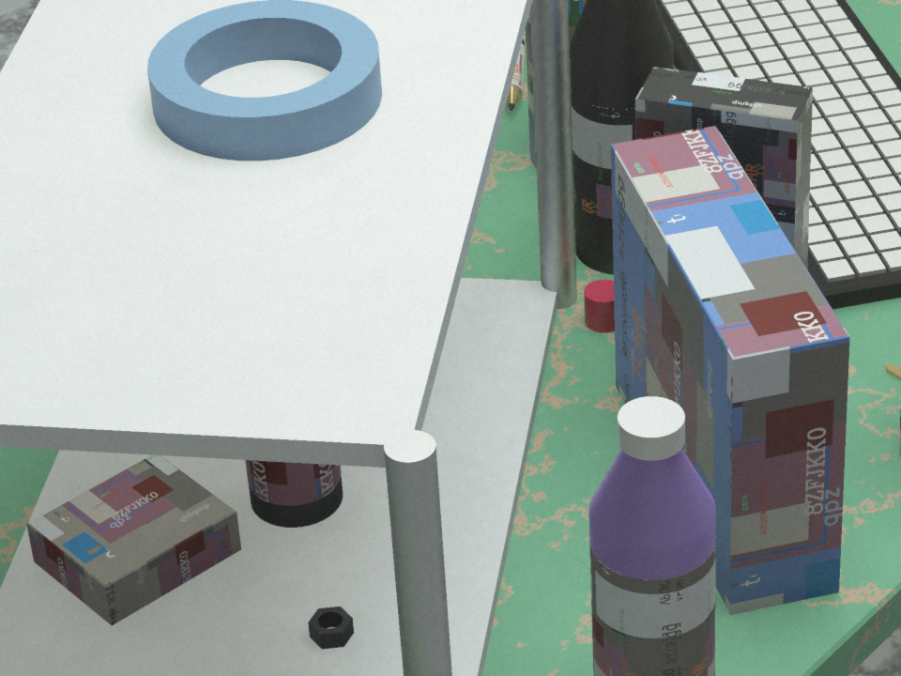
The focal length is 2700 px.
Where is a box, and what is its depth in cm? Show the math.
Pixel: (134, 538)
Opposite edges: (58, 581), (210, 492)
Apparent size = √((210 − 58)² + (581 − 492)²) = 176 px
Physical size ≈ 8.9 cm
Depth = focal length × physical size / apparent size = 2700 × 8.9 / 176 = 136.5 cm
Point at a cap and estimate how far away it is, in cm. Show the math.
Pixel: (600, 306)
Opposite edges: (598, 280), (600, 332)
Apparent size = √((600 − 598)² + (332 − 280)²) = 52 px
Physical size ≈ 3.0 cm
Depth = focal length × physical size / apparent size = 2700 × 3.0 / 52 = 155.8 cm
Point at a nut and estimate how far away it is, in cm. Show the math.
Pixel: (328, 634)
Opposite edges: (308, 629), (353, 625)
Apparent size = √((353 − 308)² + (629 − 625)²) = 45 px
Physical size ≈ 2.2 cm
Depth = focal length × physical size / apparent size = 2700 × 2.2 / 45 = 132.0 cm
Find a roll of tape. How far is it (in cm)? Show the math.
Pixel: (265, 116)
Opposite edges: (151, 90), (379, 70)
Apparent size = √((379 − 151)² + (90 − 70)²) = 229 px
Physical size ≈ 10.9 cm
Depth = focal length × physical size / apparent size = 2700 × 10.9 / 229 = 128.5 cm
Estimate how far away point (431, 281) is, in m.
1.178
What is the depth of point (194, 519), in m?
1.378
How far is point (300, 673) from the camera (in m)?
1.320
